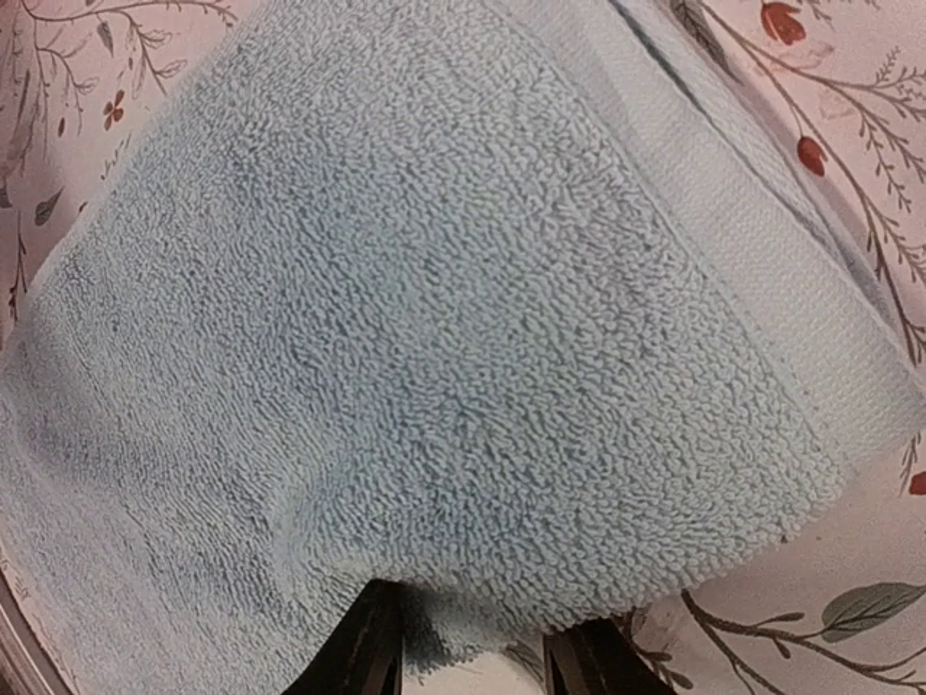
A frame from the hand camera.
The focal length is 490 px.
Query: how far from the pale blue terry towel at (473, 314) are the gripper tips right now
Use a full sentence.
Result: Measured from the fingertips, the pale blue terry towel is 5.8 centimeters away.
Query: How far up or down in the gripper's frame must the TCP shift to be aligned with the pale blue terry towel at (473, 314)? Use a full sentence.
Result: The up/down move of the end effector in its own frame that lines it up with the pale blue terry towel at (473, 314) is 5.3 centimeters up.
